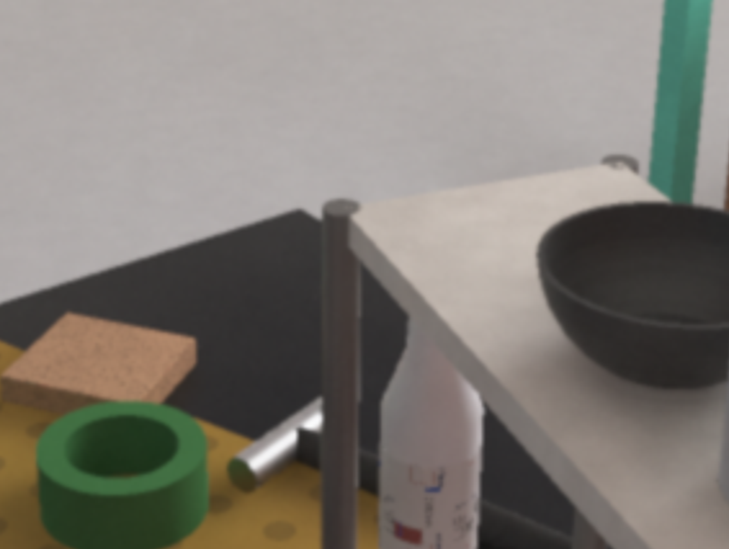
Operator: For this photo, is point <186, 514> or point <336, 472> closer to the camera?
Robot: Point <336, 472>
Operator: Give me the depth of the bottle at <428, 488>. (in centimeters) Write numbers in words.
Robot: One hundred eight centimetres
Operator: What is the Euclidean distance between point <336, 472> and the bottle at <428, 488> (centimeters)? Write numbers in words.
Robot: Ten centimetres
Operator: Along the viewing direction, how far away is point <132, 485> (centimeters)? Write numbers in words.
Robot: One hundred seventeen centimetres
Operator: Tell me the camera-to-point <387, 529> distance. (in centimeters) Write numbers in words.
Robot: One hundred eleven centimetres
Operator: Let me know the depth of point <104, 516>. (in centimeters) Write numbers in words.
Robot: One hundred seventeen centimetres
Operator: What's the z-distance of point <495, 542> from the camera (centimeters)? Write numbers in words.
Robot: One hundred nineteen centimetres
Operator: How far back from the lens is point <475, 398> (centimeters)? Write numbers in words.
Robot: One hundred eight centimetres
